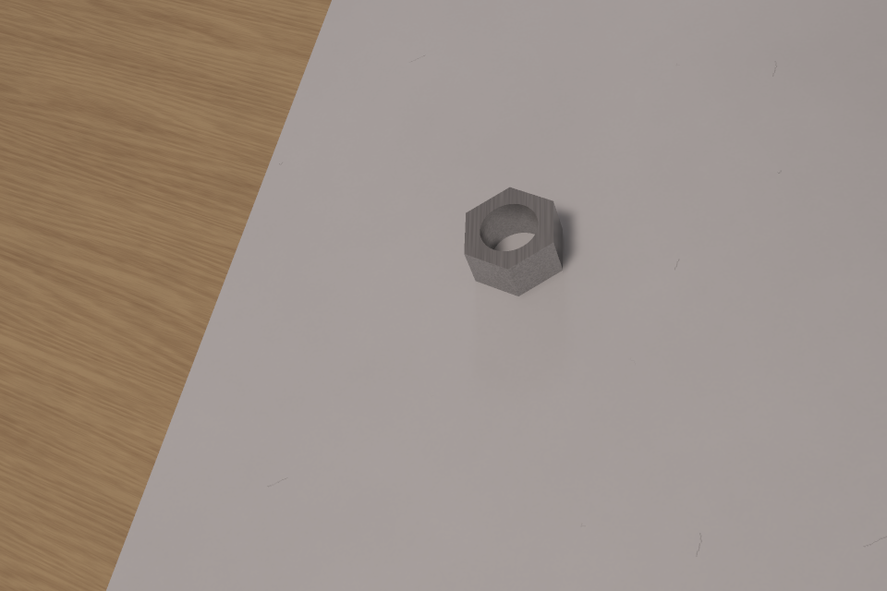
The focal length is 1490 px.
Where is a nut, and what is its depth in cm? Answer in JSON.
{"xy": [506, 223], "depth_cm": 32.5}
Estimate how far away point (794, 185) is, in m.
0.32
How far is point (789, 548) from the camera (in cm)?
26.9
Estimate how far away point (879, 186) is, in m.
0.31
